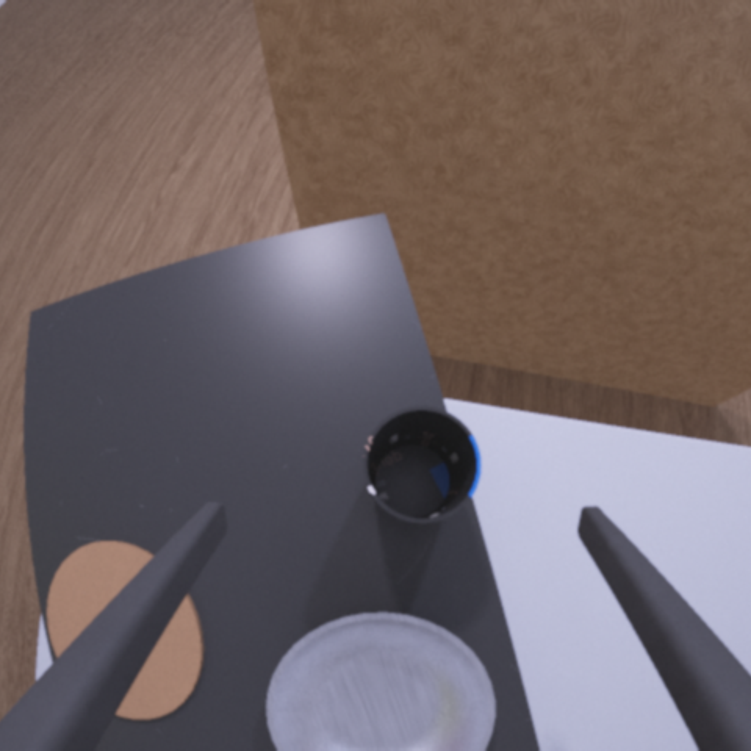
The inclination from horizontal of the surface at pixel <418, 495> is 0 deg.
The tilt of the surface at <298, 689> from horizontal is 46 deg.
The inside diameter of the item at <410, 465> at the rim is 4.3 centimetres.
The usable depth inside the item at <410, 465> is 5.8 centimetres.
